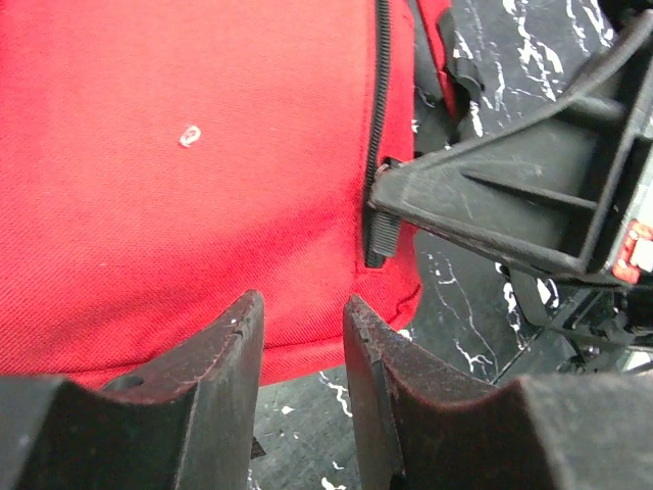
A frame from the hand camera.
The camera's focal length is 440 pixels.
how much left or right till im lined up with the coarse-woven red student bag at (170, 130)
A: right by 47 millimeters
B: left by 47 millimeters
B

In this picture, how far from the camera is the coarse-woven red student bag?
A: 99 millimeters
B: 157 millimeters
B

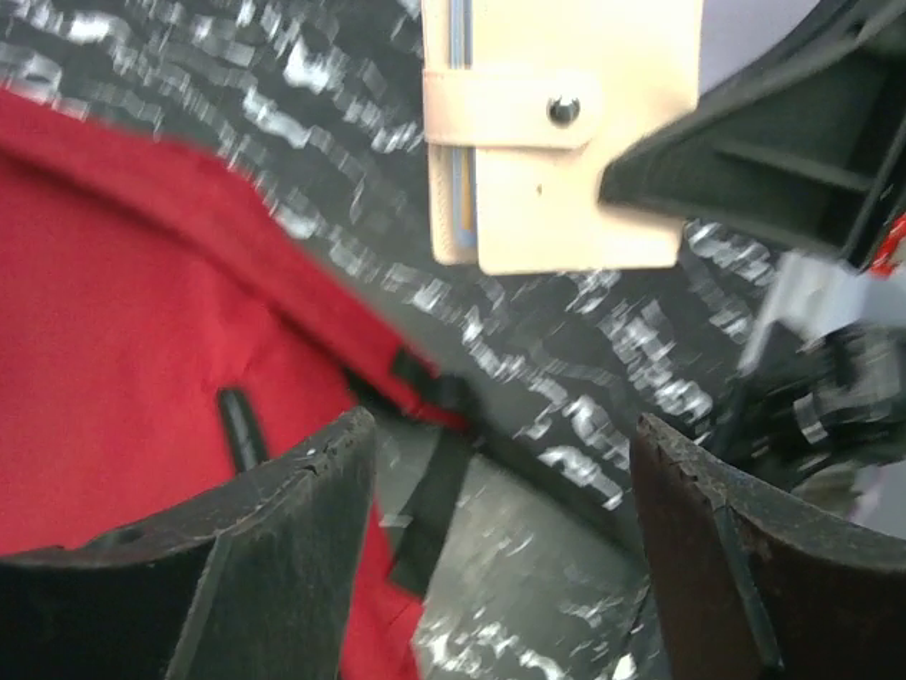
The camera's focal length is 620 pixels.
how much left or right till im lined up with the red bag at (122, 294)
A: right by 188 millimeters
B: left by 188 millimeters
B

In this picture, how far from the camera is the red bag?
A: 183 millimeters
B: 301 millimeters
B

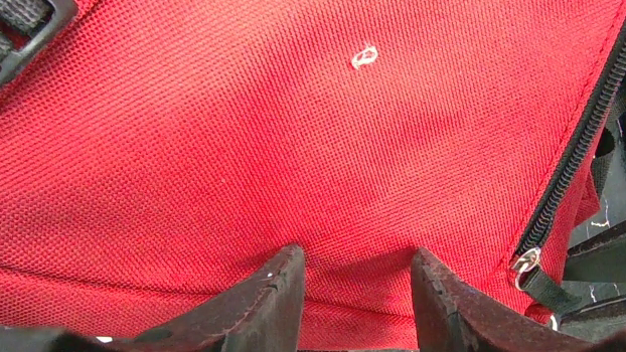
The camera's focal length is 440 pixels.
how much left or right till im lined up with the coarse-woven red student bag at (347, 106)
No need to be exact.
Left by 2 millimeters

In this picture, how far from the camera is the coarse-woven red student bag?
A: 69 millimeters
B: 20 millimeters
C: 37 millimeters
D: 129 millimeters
D

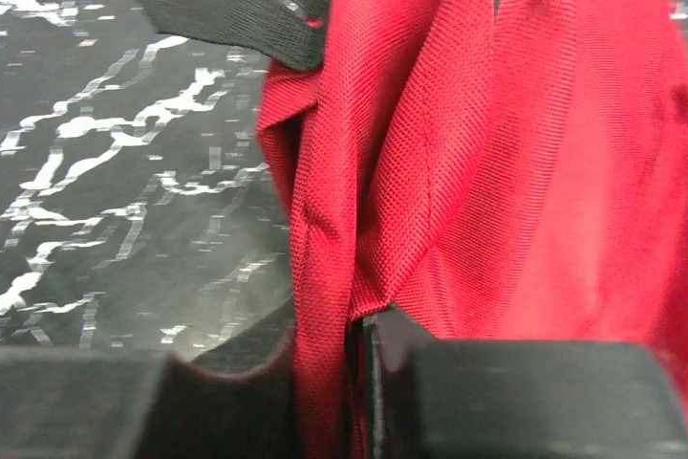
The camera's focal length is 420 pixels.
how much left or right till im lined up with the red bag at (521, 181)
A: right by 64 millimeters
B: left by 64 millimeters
A

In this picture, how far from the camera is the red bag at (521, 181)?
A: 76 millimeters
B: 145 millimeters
B

